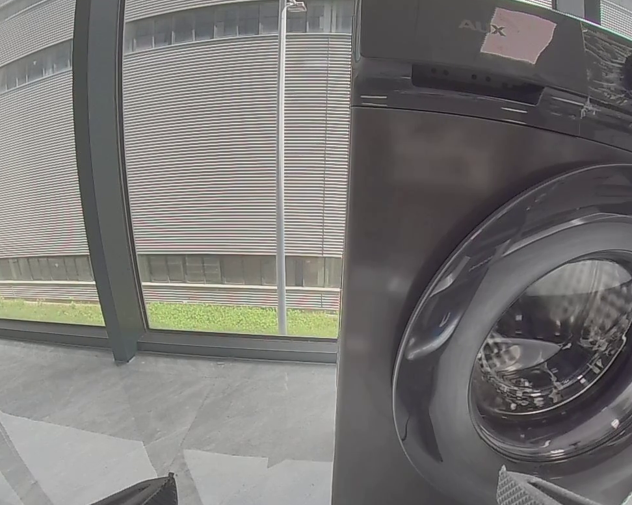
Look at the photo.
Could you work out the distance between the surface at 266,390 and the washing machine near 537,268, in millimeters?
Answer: 899mm
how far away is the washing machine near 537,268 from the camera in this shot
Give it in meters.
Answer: 0.293m
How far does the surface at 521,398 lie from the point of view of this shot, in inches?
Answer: 16.9in
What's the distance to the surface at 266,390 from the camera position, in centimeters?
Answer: 99.6cm
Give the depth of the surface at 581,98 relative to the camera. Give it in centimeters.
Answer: 25.2cm
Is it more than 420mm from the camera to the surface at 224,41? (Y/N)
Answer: Y
